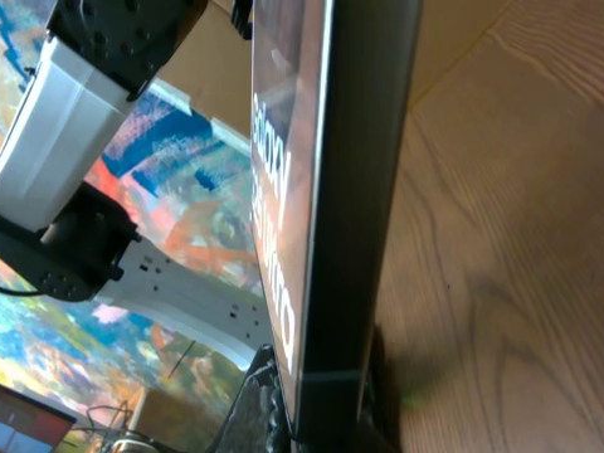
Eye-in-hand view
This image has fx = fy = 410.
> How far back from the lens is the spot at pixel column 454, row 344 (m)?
Depth: 0.474 m.
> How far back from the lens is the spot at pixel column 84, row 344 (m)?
Depth: 1.416 m.
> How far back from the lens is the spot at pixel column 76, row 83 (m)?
Depth: 0.262 m.
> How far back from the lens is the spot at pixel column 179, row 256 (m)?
Depth: 1.151 m.
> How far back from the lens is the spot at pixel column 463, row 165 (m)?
Depth: 0.632 m.
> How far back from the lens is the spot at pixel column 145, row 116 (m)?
Depth: 0.902 m.
